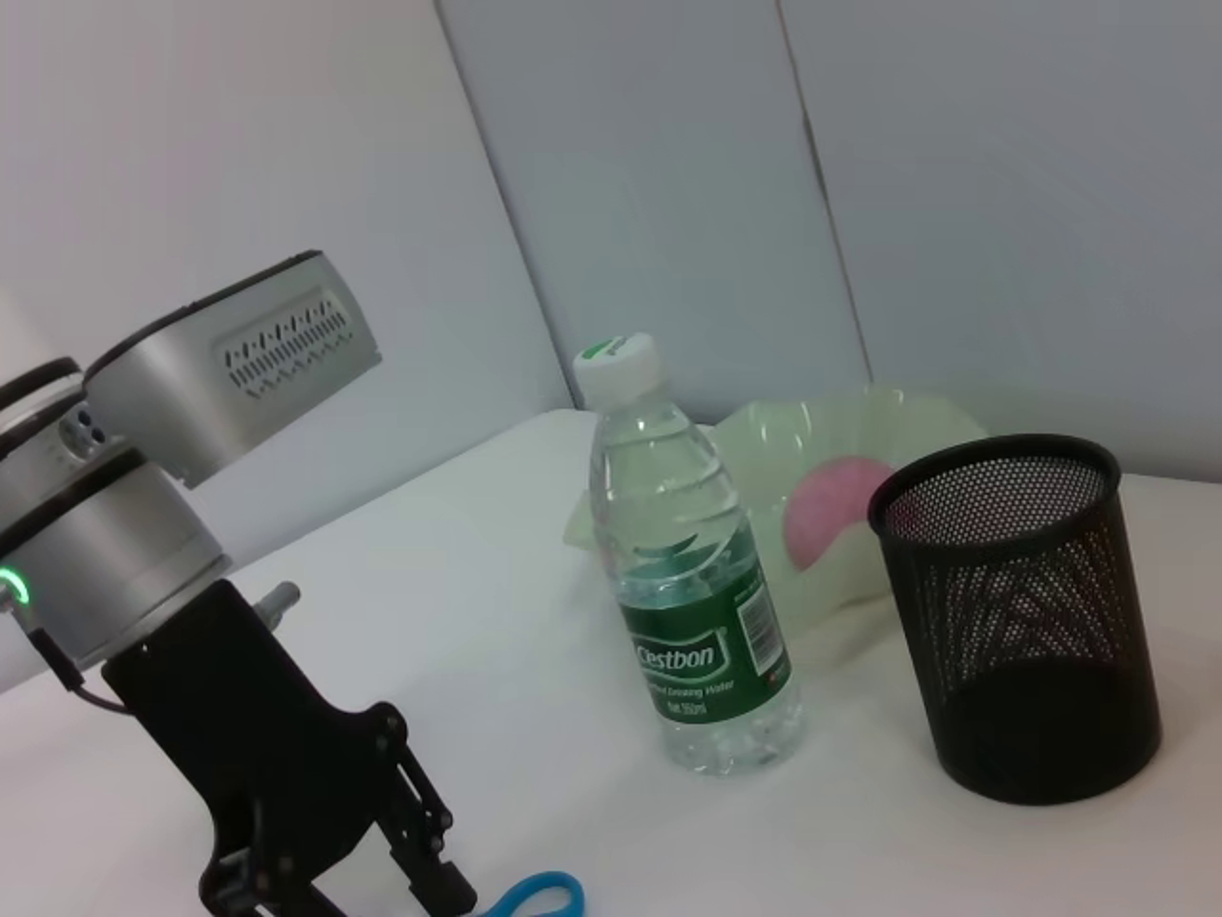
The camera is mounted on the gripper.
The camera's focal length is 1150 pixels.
**would the bottle at pixel column 692, row 593 be more than 10 centimetres across**
No.

